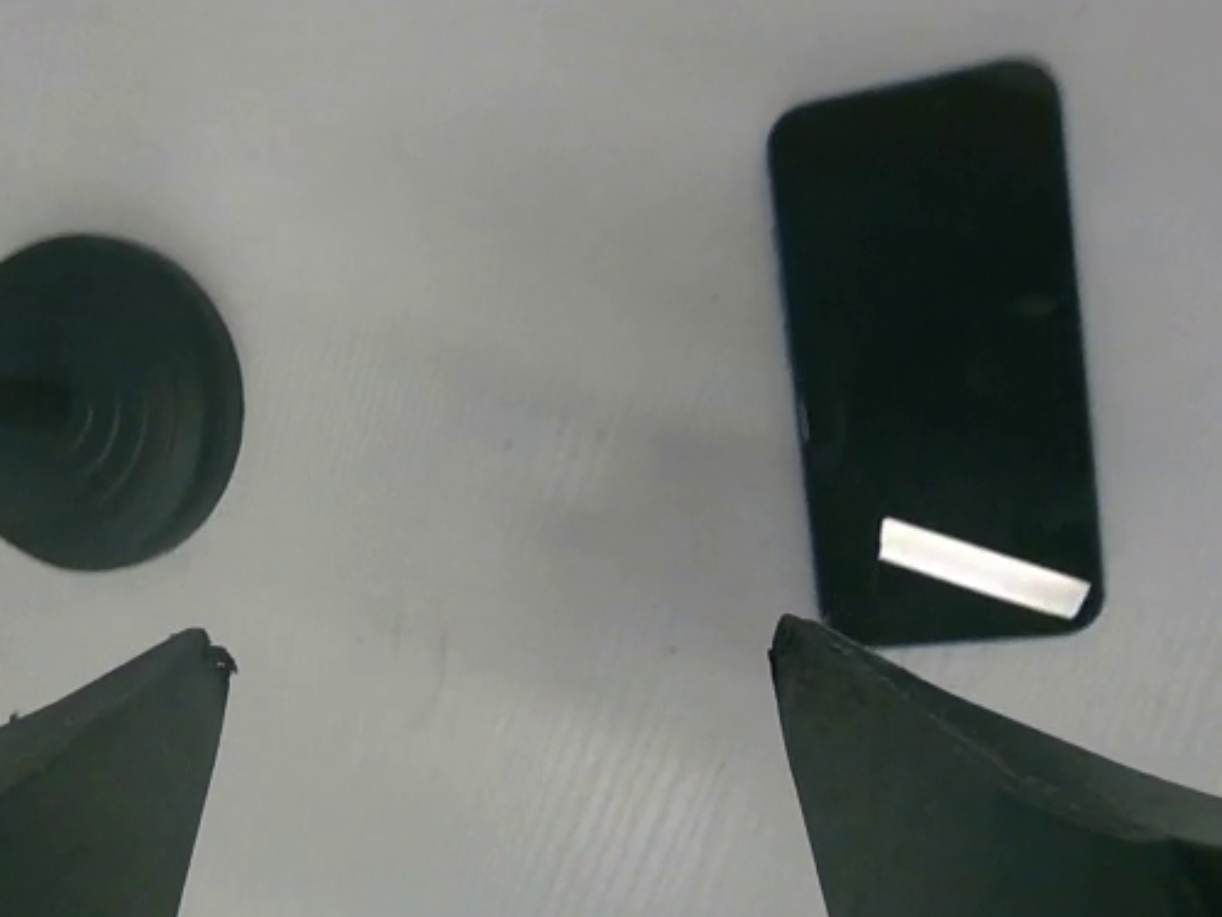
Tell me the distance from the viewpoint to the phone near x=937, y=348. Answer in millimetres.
Roughly 245 mm.
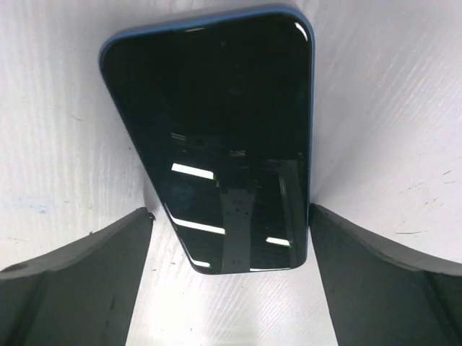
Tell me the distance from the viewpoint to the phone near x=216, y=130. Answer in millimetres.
Roughly 111 mm.
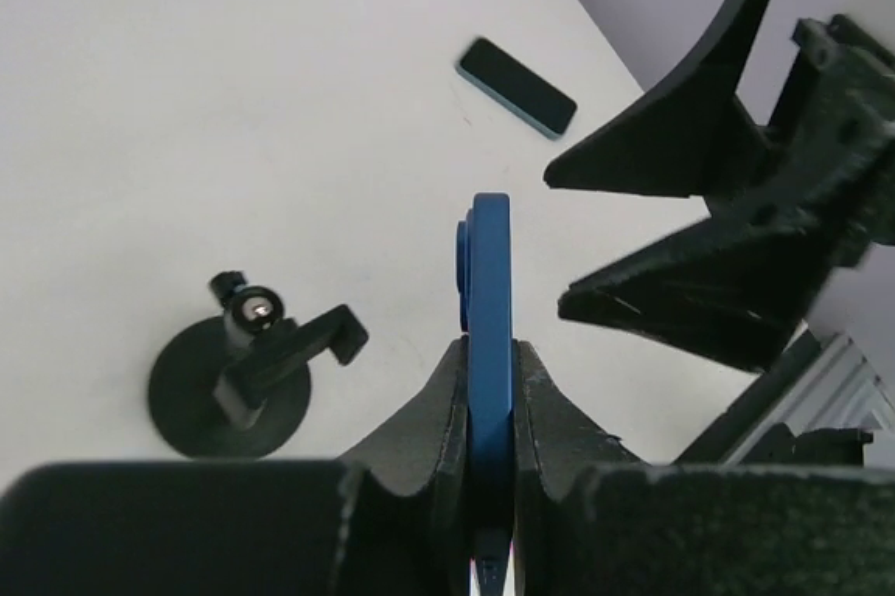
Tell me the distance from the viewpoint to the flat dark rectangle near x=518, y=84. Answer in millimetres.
Roughly 712 mm.
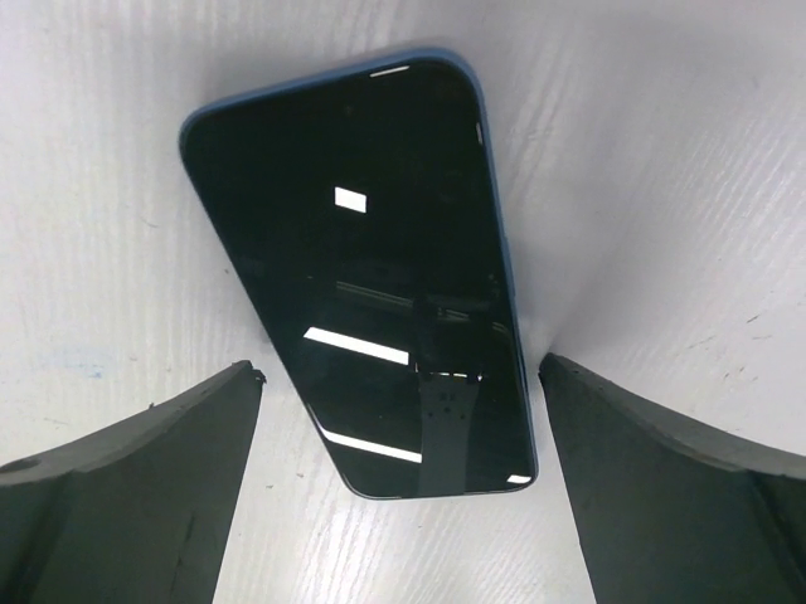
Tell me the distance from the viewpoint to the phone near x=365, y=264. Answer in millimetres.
Roughly 130 mm.
